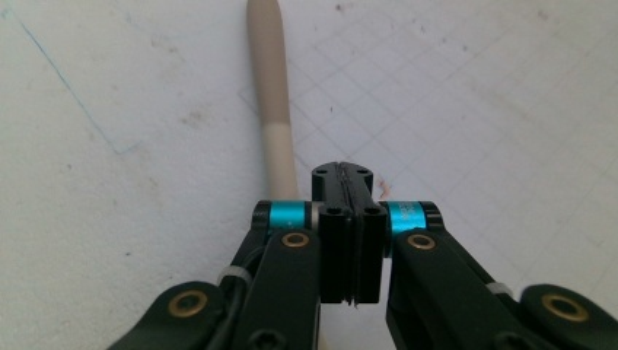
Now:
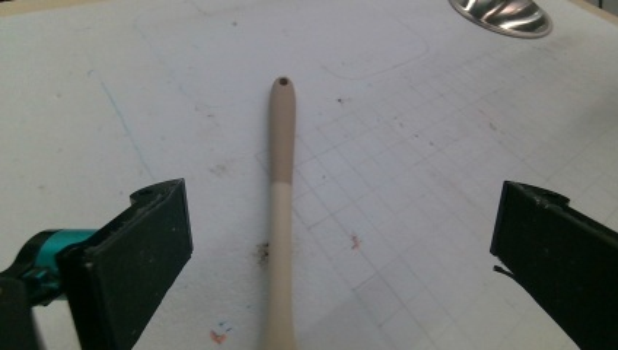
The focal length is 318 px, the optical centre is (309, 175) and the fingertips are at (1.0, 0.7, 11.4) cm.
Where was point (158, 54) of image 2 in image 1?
out of view
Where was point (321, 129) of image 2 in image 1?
[319, 47]
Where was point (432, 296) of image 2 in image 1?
[492, 246]
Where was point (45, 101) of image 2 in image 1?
out of view
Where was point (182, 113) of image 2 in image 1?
[135, 51]
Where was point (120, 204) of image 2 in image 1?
[69, 181]
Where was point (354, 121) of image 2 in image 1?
[362, 32]
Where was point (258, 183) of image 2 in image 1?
[247, 129]
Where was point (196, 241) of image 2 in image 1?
[177, 216]
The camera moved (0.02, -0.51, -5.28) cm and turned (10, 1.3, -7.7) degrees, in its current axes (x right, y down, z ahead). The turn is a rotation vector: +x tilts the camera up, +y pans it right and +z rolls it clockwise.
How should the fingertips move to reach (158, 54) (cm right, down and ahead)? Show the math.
In image 1: out of view, so can't triangulate
Depth by eye ≈ 29.4 cm
Right of the camera = (x - centre x) × depth / focal length = (158 - 309) × 29.4 / 318 = -14.0 cm
Down from the camera = (y - centre y) × depth / focal length = (54 - 175) × 29.4 / 318 = -11.2 cm
From the fingertips = (right, down, depth) - fingertips = (-14.0, -11.2, 29.4) - (1.0, 0.7, 11.4) = (-15.0, -11.9, 18.0) cm
Is that point where the fingertips would close? no
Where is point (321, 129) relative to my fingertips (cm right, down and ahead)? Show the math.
In image 1: (319, 47)
Lens distortion: small
With the camera's turn undone = (319, 47) rotated by (-10, -1.3, 7.7) degrees = (324, 110)
Disparity in y = 110 - 129 = -19 px
Pixels from centre = 110 - 175 = -65 px
Depth = (focal length × move down - pixels from centre × move ahead) / disparity = (318 × (-0.51) - (-65) × (-5.28)) / (-19) = (-162.18 - 343.2) / (-19) = -505.38 / (-19) = 26.6 cm
Right of the camera = (x - centre x) × depth / focal length = (321 - 309) × 26.6 / 318 = 1.0 cm
Down from the camera = (y - centre y) × depth / focal length = (129 - 175) × 26.6 / 318 = -3.8 cm
From the fingertips = (right, down, depth) - fingertips = (1.0, -3.8, 26.6) - (1.0, 0.7, 11.4) = (0.0, -4.5, 15.2) cm
Is that point where the fingertips would close? no
